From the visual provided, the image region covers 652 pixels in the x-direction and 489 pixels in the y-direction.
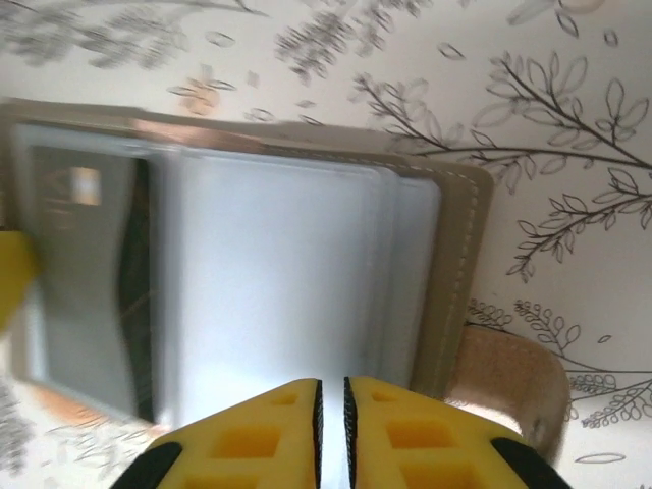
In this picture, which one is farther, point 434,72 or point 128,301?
point 128,301

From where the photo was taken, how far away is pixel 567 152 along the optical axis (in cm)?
9.0

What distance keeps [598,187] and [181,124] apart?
11.1 cm

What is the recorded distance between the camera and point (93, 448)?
16.0 cm

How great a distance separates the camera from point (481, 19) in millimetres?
89

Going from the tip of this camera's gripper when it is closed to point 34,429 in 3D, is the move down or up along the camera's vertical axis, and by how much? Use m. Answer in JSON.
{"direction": "down", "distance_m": 0.044}

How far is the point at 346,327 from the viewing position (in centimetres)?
10.7

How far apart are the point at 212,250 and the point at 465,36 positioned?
0.084m

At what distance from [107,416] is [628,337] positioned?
17.4 centimetres

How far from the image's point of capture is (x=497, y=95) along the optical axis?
0.091 metres

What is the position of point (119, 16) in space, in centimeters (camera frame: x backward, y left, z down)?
(-11.5, 6.1, -6.7)

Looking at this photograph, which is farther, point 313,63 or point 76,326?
point 76,326

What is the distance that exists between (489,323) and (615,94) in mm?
60

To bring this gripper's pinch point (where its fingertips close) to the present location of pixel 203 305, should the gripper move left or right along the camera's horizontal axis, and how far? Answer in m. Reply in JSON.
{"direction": "left", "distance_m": 0.038}

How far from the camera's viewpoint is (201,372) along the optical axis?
124 mm

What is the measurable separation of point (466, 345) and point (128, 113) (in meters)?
0.120

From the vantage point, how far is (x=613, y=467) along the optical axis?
10.2 centimetres

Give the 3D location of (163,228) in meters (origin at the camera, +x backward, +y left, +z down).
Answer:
(-0.118, 0.049, -0.005)

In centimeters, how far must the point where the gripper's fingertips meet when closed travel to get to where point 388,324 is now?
2.4

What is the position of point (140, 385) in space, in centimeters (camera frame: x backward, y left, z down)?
(-13.3, 6.4, 4.8)

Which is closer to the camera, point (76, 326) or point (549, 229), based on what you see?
point (549, 229)

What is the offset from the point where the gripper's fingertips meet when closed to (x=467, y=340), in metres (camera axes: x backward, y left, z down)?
(-0.012, -0.035, -0.010)

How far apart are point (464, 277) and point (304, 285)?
0.042m

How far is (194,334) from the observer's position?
0.121 m

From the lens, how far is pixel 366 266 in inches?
4.00
